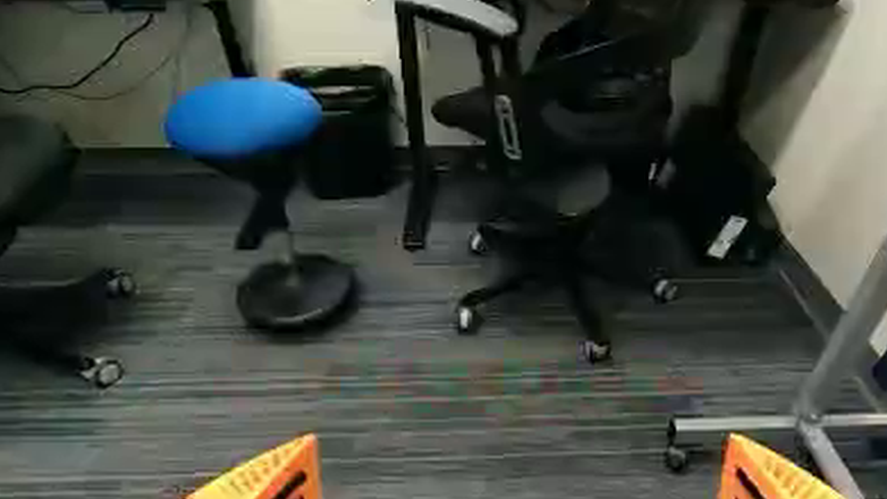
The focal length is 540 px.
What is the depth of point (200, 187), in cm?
203.9
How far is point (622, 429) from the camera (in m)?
1.228
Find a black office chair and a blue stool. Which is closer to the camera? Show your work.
Black office chair: at (579, 132), depth ≈ 110.2 cm
Blue stool: at (293, 286), depth ≈ 146.6 cm
Depths: 110.2 < 146.6
Closer: black office chair
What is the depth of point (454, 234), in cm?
183.5
